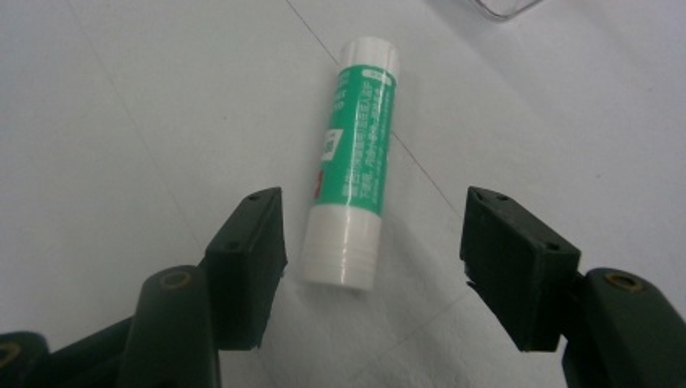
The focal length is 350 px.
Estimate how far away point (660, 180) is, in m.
0.15
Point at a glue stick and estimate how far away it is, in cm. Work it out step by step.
Location: (343, 222)
Opposite edges: (321, 156), (385, 166)
Size in the image = √((385 - 321)² + (166 - 156)²) = 65 px
Real size ≈ 2.3 cm
Depth = focal length · real size / size in the image = 350 · 2.3 / 65 = 12.4 cm
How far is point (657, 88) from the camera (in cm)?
16.0
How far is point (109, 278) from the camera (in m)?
0.13
